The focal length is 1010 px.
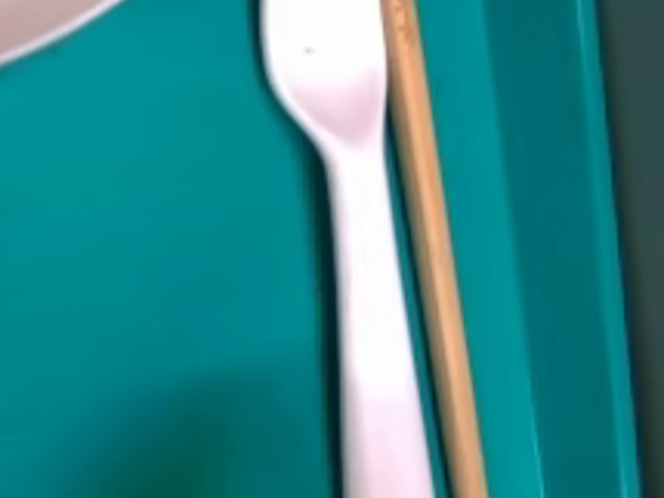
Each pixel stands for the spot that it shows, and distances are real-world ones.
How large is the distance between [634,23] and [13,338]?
134 millimetres

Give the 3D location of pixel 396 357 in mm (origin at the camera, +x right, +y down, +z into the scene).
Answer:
(13, 22, 209)

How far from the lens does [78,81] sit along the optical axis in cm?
17.5

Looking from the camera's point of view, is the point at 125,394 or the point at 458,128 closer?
the point at 125,394

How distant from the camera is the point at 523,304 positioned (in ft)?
0.766

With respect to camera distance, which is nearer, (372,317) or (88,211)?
(88,211)

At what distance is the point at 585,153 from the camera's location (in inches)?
8.61

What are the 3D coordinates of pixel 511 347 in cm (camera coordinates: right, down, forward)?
(3.9, 2.3, 23.4)

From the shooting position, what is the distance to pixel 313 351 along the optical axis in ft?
0.678

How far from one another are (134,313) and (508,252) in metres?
0.087

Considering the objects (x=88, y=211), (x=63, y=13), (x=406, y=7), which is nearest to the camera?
(x=63, y=13)

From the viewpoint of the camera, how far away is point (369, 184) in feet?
0.653

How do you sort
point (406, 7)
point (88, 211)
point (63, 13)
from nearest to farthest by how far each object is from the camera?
1. point (63, 13)
2. point (88, 211)
3. point (406, 7)

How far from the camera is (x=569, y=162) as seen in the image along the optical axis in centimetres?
22.1

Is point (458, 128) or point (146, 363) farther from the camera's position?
point (458, 128)

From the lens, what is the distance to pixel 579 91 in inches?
8.51

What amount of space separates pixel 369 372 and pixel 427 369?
22 mm

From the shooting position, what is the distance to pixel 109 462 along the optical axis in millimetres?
188

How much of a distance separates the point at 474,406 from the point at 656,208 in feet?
0.181

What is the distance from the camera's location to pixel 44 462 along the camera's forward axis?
0.594 feet

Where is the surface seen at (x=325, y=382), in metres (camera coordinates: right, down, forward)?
(-0.002, 0.028, 0.209)

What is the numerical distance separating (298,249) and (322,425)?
0.125ft

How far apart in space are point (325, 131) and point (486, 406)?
0.257 feet
